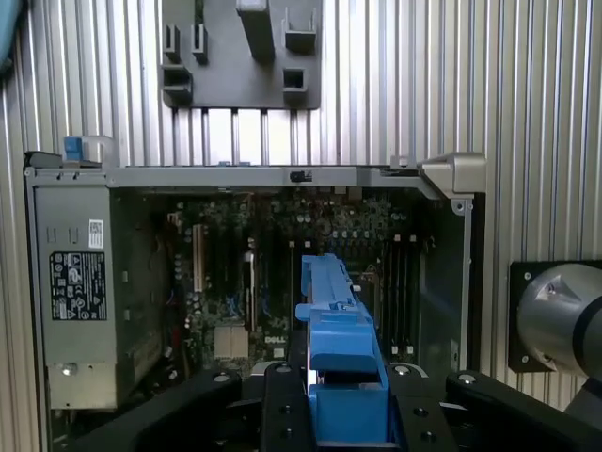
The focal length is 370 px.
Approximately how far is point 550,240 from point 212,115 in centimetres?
50.2

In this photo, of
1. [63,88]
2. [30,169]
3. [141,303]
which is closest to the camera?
[30,169]

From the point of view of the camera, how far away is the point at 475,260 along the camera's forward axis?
0.361 metres

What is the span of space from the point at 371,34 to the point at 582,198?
1.230ft

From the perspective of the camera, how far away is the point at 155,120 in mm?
490

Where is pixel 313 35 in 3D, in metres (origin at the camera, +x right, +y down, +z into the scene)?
(0.016, -0.241, 0.456)

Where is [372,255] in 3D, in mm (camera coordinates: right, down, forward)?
(94, 32, 491)

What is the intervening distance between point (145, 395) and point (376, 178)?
14.45 inches

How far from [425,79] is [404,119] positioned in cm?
6.1

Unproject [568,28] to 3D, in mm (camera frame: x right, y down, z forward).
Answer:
(367, -277, 505)

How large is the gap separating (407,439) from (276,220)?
0.411 m

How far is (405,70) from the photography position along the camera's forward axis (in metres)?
0.501

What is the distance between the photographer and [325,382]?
11.1 centimetres

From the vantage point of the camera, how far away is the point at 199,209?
0.481m

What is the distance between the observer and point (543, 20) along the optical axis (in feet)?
1.653

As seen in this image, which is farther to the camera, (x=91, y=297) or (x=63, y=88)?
(x=63, y=88)

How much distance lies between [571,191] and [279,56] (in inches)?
17.51

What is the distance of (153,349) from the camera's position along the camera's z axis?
0.446 metres

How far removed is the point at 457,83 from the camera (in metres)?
0.504

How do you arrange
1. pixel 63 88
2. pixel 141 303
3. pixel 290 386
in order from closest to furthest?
pixel 290 386
pixel 141 303
pixel 63 88

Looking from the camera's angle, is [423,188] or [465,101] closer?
[423,188]

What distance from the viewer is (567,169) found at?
517 millimetres

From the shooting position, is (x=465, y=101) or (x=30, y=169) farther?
(x=465, y=101)
